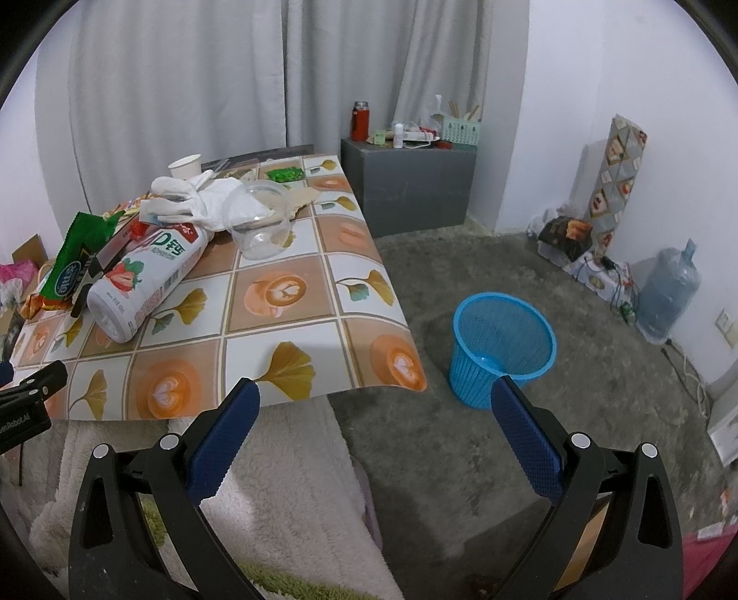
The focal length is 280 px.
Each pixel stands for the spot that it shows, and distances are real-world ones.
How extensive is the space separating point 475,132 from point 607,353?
3.578ft

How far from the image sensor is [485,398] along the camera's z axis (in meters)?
0.60

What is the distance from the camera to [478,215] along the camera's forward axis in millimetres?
1387

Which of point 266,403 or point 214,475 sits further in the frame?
point 266,403

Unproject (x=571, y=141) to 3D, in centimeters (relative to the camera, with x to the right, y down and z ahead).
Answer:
(102.4, -86.0, 105.5)

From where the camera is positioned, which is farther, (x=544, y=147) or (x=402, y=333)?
(x=544, y=147)

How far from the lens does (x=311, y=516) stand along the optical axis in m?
0.15

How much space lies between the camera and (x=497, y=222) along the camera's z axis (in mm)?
1297

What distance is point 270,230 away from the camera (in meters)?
0.33

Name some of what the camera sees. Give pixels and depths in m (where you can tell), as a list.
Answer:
- blue plastic mesh wastebasket (503, 346)
- bottle (148, 282): 0.193 m

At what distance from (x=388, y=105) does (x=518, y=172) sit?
712 mm

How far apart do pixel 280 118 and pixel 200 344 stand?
3.567ft

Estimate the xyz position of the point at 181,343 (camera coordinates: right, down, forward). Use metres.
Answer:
(-0.169, 0.034, 0.201)

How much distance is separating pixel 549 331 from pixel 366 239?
0.48 metres

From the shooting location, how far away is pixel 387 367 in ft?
0.67

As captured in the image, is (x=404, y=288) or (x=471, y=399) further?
(x=404, y=288)

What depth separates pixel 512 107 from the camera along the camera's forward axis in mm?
925

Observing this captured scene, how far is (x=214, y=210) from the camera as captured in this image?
0.895 ft
